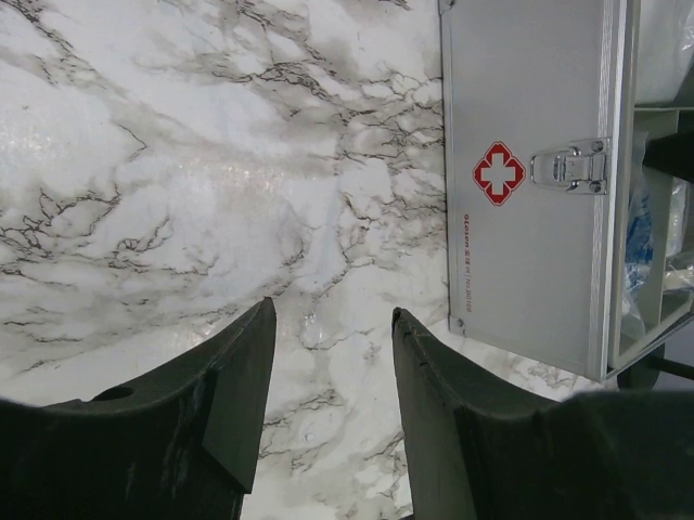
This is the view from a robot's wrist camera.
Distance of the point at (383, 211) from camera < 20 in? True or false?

true

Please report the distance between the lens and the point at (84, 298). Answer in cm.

roughly 19.5 cm

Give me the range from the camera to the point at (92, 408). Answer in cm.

roughly 6.7 cm

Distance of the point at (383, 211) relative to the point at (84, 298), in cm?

roughly 18.1 cm

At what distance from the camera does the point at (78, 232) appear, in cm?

roughly 19.0 cm

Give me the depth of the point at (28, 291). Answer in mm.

roughly 183 mm

